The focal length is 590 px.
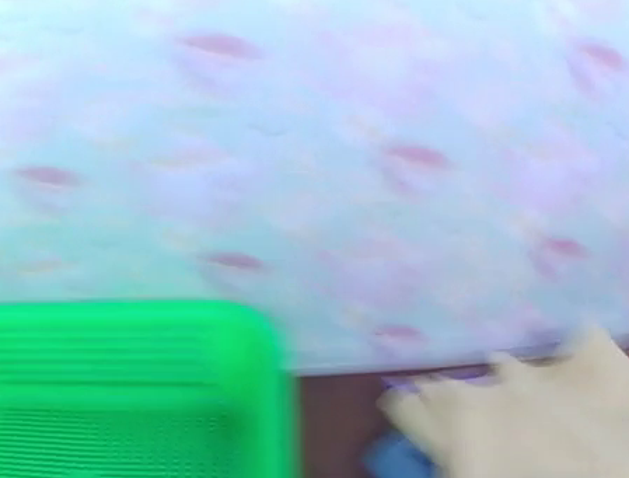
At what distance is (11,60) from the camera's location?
0.417 m

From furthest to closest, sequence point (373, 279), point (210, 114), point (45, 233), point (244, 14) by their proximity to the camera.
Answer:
point (373, 279) > point (45, 233) > point (210, 114) > point (244, 14)

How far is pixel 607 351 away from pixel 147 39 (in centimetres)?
47.5

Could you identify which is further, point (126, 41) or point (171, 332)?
point (171, 332)

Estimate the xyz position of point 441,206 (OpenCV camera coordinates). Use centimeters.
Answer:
(11.4, -2.9, 52.5)

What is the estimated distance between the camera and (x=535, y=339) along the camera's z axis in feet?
2.062

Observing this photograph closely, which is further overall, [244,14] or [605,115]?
[605,115]

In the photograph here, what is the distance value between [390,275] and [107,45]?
1.087 ft

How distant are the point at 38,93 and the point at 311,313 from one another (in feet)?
1.085

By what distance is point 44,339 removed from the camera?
0.490m

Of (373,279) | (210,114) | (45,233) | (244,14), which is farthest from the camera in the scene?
(373,279)

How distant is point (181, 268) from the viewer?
541 mm

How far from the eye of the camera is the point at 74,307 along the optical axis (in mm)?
490

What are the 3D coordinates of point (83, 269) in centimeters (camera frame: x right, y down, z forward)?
(-22.2, 2.8, 53.3)

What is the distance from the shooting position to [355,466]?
0.468 metres

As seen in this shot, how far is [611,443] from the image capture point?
40.1cm

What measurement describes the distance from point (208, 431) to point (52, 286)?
0.209 metres

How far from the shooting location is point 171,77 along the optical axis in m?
0.443

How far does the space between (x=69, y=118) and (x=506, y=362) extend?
0.453m

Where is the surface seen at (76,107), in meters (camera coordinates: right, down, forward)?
(-0.197, -0.107, 0.447)

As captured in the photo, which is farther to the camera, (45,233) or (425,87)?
(45,233)

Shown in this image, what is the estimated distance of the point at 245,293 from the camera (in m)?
0.562

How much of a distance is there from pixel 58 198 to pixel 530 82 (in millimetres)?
421
